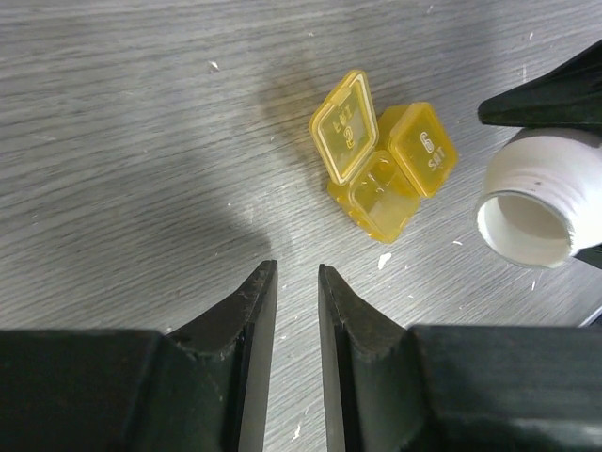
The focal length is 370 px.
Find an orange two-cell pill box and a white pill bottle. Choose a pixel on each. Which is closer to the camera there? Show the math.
Orange two-cell pill box: pixel (389, 160), depth ≈ 16.2 cm
White pill bottle: pixel (538, 214), depth ≈ 12.9 cm
Comparison: 12.9 < 16.2
Answer: white pill bottle
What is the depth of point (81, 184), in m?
0.122
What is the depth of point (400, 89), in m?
0.184
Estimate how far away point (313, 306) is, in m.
0.187
